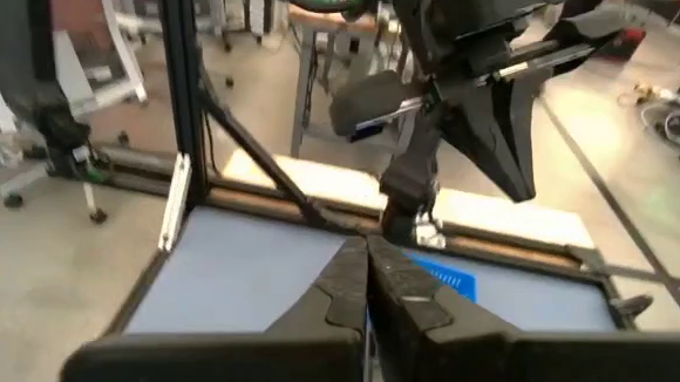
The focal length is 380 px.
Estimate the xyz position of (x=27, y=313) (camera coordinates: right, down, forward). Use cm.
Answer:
(-111.0, 43.6, 129.6)

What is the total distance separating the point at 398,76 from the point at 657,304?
2309mm

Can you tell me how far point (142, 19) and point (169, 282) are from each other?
172.6cm

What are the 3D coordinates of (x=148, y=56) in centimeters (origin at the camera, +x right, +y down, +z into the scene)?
(-140.9, -98.5, 275.1)

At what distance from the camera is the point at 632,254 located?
7.014 ft

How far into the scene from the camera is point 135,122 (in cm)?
211.6

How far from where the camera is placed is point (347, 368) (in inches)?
1.37

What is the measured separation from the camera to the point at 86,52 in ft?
4.729

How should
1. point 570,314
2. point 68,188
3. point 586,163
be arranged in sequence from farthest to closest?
1. point 586,163
2. point 68,188
3. point 570,314

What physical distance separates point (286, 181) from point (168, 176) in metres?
0.245

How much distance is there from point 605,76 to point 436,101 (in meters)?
5.267

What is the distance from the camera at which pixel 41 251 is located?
4.927 ft

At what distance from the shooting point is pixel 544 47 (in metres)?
0.249

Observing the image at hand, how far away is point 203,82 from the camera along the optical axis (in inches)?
21.51

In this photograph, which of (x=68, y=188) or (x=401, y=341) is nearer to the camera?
(x=401, y=341)

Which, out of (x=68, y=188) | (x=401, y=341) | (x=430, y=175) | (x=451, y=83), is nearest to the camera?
(x=401, y=341)

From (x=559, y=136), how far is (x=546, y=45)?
10.925ft

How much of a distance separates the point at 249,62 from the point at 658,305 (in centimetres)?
303.9

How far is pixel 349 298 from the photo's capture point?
6.9cm

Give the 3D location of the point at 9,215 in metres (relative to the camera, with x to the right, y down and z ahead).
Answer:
(-1.463, 0.107, 1.619)

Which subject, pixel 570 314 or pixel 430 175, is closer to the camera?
pixel 430 175

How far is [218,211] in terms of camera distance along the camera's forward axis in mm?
679

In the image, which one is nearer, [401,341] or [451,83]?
[401,341]
